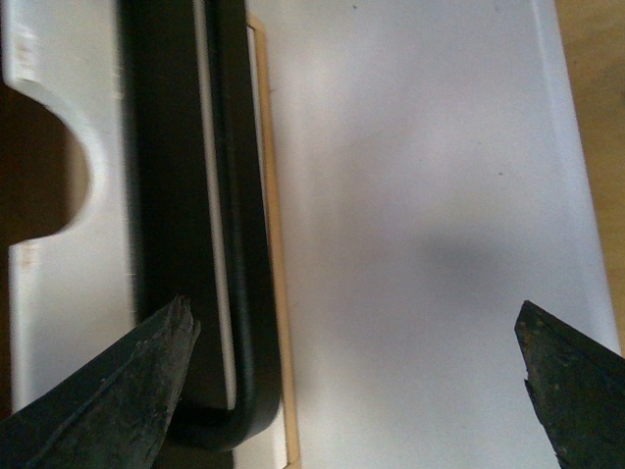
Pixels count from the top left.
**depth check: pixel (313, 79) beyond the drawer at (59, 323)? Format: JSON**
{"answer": true}

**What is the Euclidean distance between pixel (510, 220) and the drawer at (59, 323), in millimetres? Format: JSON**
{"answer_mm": 213}

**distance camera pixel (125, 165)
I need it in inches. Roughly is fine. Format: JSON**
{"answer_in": 4}

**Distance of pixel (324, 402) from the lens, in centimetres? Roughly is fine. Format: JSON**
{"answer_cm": 28}

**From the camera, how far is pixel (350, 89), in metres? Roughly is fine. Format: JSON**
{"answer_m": 0.28}

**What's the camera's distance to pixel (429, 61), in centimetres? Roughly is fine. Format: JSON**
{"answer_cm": 25}

